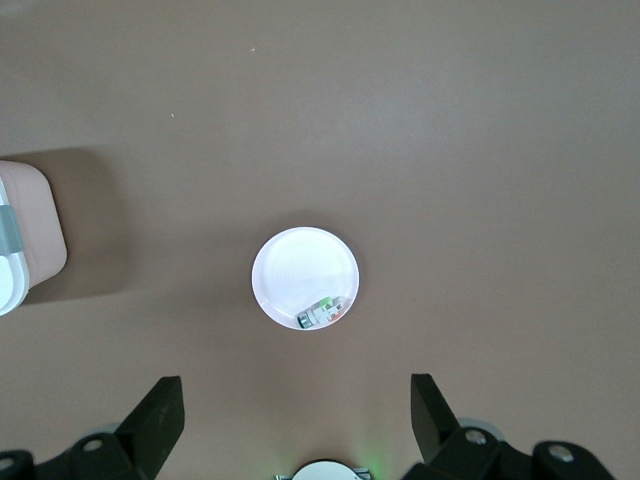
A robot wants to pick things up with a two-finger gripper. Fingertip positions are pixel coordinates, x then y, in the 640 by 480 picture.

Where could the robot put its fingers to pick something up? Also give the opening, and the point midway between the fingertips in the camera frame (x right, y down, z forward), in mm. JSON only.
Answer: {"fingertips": [[342, 283], [363, 286]], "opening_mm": 38, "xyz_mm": [53, 76, 680]}

